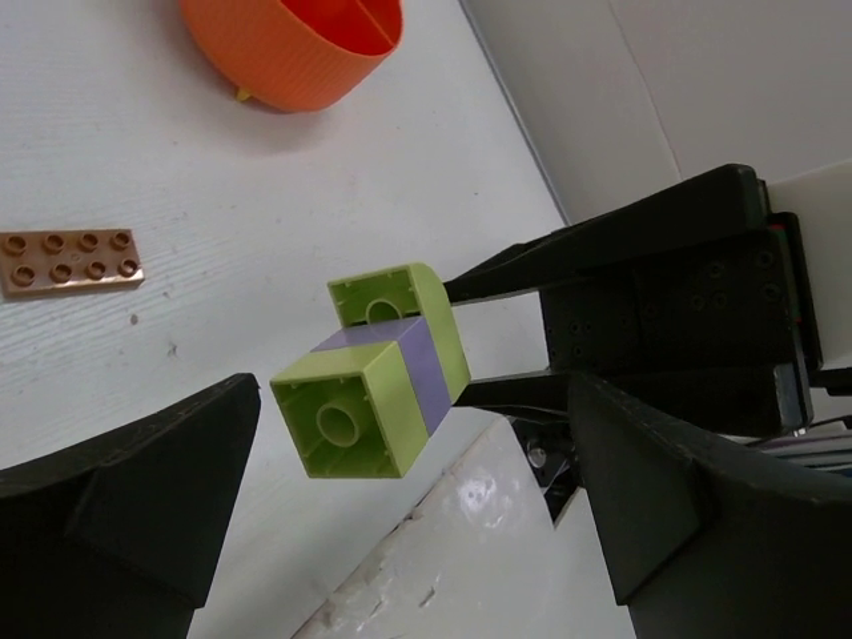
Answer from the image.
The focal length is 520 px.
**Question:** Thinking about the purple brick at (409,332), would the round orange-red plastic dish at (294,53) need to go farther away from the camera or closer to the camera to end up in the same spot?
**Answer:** closer

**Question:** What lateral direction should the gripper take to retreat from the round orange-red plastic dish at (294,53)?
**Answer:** right

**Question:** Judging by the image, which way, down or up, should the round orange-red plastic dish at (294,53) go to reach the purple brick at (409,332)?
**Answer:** down

